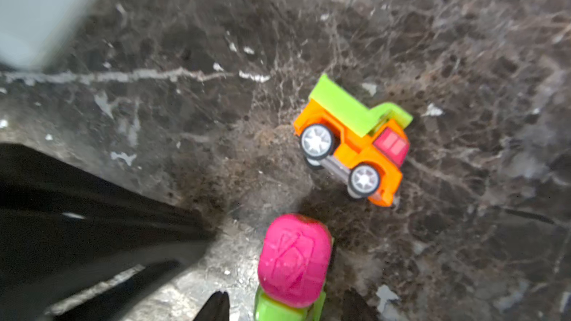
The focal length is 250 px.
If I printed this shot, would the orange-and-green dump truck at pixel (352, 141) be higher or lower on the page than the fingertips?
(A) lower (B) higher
B

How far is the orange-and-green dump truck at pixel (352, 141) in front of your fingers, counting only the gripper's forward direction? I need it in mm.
23 millimetres

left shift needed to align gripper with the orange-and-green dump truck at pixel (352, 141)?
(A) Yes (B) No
B

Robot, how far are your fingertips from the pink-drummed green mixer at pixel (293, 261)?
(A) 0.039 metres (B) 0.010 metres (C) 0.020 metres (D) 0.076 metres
C

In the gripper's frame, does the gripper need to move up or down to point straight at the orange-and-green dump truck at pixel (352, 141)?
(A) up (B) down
A

